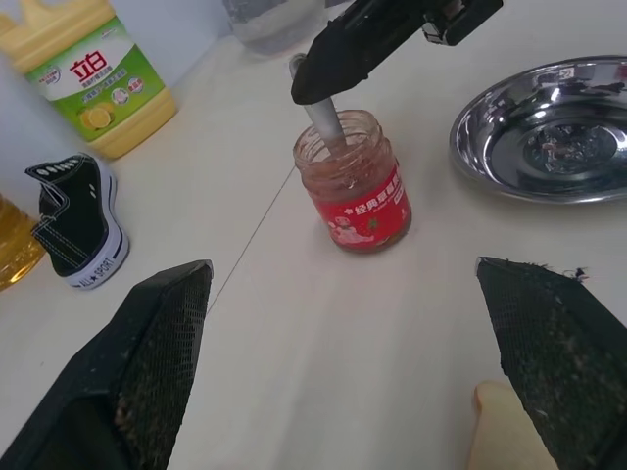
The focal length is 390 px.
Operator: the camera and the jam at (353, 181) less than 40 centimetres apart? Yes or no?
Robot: Yes
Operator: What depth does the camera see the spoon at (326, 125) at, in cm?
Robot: 21.6
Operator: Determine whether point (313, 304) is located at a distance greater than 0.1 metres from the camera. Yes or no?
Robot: Yes
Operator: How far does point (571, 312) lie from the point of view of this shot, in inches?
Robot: 2.6
